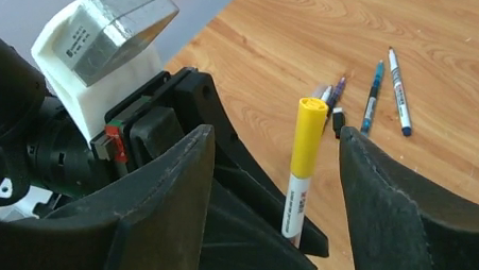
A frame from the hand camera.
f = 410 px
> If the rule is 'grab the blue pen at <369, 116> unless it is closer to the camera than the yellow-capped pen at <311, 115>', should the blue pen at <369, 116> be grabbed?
Yes
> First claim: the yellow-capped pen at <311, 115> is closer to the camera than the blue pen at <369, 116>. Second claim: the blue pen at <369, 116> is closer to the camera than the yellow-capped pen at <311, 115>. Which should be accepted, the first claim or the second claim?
The first claim
